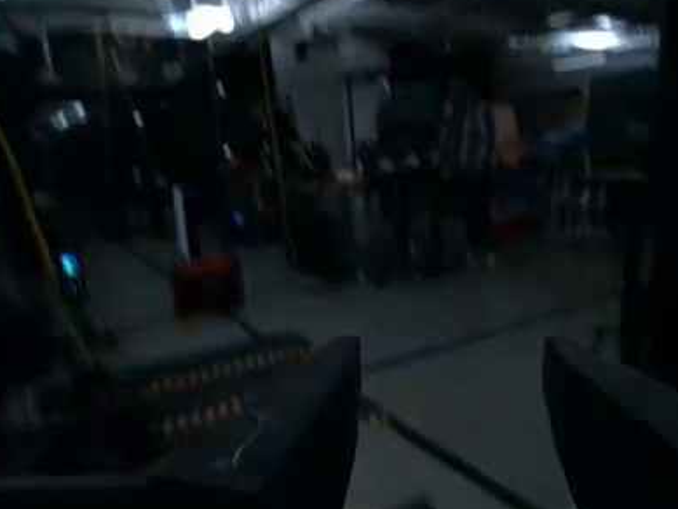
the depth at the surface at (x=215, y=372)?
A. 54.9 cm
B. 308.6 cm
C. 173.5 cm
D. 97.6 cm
B. 308.6 cm
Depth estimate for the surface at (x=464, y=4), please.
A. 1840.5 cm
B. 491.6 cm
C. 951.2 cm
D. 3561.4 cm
B. 491.6 cm
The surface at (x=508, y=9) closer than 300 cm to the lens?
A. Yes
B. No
B. No
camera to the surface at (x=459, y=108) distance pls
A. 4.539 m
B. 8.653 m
A. 4.539 m
